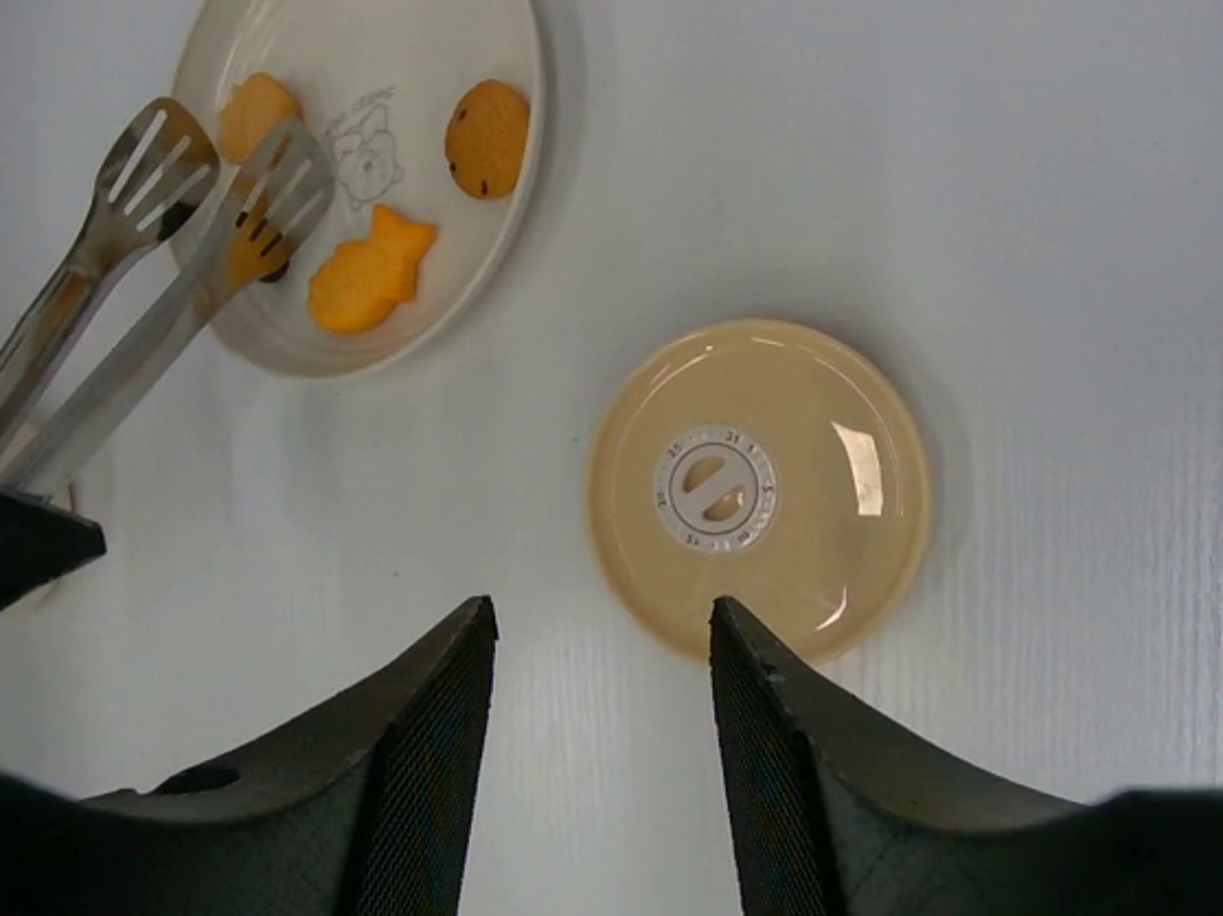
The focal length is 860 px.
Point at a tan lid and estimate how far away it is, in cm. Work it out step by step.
Position in the image: (757, 465)
Opposite edges: (588, 485), (927, 492)
Size in pixels = sqrt((927 - 588)**2 + (492 - 485)**2) = 339 px
Physical size ~ 11.4 cm
Depth = focal length * physical size / size in pixels = 860 * 11.4 / 339 = 28.9 cm
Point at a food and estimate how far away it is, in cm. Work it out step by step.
Position in the image: (489, 126)
Opposite edges: (472, 196), (499, 81)
Size in pixels = sqrt((499 - 472)**2 + (196 - 81)**2) = 118 px
Physical size ~ 4.3 cm
Depth = focal length * physical size / size in pixels = 860 * 4.3 / 118 = 31.3 cm
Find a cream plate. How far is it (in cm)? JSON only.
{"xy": [378, 42], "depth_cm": 35.4}
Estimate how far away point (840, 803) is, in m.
0.068
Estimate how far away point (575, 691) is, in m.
0.322
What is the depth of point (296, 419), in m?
0.382
